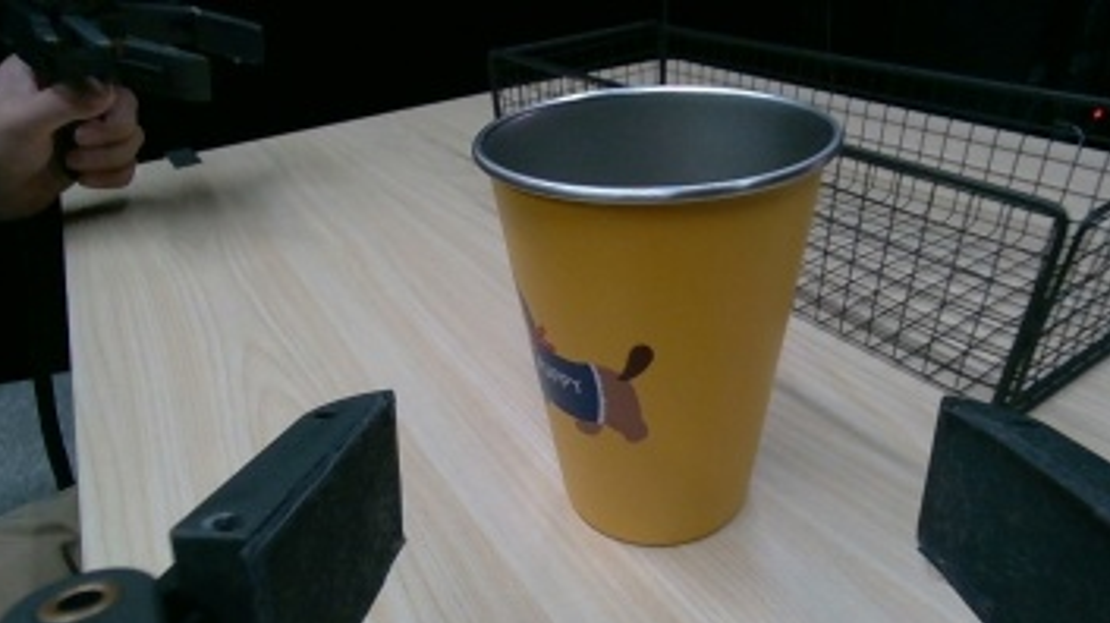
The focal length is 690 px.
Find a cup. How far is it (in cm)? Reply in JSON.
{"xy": [655, 379], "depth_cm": 16.0}
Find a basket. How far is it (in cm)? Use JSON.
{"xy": [1026, 206], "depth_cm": 20.1}
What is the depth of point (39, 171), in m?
0.425
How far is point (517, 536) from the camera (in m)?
0.209
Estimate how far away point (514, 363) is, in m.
0.286
